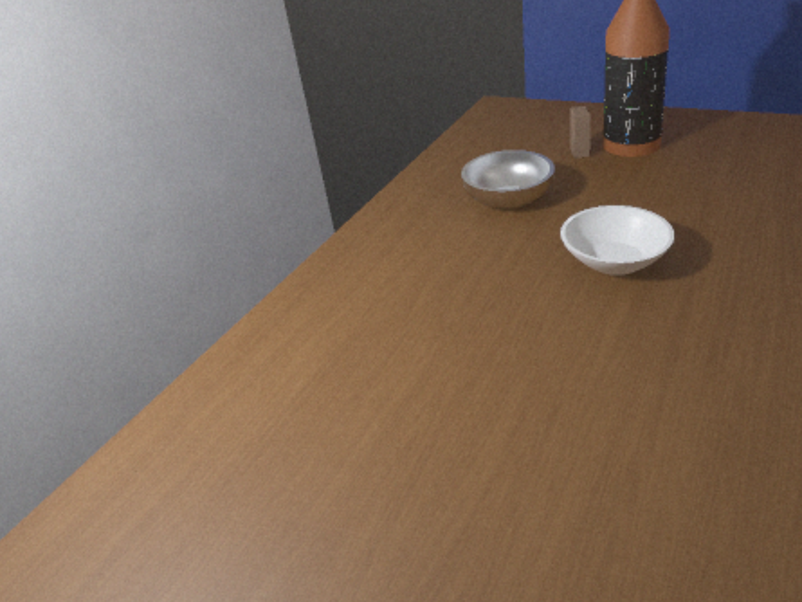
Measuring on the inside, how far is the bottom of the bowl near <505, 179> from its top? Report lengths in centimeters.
3.2 cm.
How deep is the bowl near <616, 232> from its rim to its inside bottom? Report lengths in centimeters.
2.7 cm.
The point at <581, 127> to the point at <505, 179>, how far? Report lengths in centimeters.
11.3 cm.
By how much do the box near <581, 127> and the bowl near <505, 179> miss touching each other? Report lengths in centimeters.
7.0 cm.
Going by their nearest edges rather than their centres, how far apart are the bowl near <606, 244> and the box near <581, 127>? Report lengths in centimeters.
17.4 cm.
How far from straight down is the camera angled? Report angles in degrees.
54 deg.
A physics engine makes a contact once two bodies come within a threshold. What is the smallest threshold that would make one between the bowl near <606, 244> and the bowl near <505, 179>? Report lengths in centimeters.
6.4 cm.
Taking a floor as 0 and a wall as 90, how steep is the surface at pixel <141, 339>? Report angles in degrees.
90 deg.
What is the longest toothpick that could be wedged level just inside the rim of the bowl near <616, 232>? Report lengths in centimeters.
9.1 cm.
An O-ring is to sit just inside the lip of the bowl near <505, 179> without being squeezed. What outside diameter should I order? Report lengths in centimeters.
9.1 cm.
